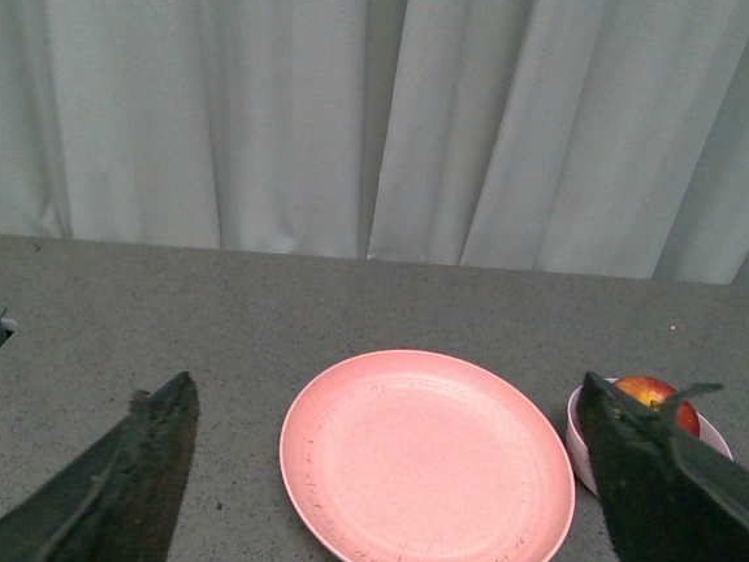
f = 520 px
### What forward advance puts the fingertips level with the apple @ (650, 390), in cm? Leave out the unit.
23

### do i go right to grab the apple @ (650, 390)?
Yes

